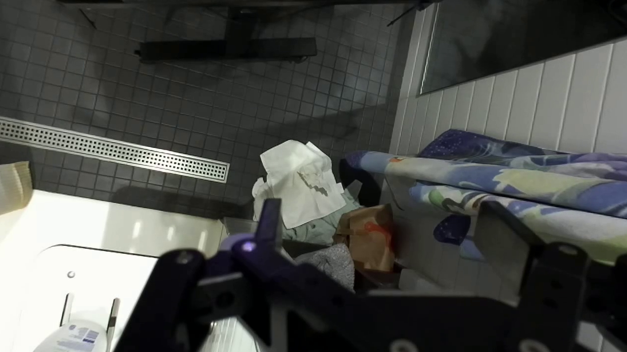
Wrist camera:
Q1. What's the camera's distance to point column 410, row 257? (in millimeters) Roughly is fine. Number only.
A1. 1133

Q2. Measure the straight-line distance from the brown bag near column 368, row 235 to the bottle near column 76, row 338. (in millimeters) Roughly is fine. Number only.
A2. 786

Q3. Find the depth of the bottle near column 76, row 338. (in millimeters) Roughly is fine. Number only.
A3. 684

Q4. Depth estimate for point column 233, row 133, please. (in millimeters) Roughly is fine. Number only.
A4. 1245

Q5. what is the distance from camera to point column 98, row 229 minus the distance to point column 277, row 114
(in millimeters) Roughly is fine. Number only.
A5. -169

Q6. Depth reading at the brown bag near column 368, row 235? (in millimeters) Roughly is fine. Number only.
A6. 1151

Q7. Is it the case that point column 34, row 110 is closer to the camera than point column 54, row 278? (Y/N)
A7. N.

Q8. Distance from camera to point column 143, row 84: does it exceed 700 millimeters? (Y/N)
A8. Y.

